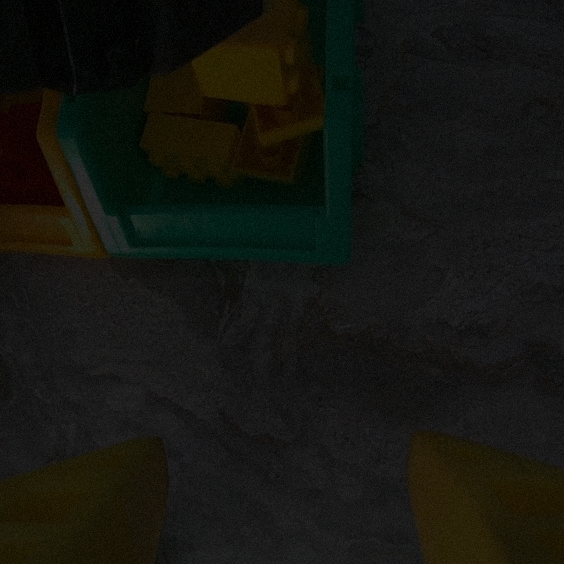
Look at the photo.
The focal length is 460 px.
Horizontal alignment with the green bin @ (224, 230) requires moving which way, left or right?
left
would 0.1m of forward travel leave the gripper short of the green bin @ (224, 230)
yes
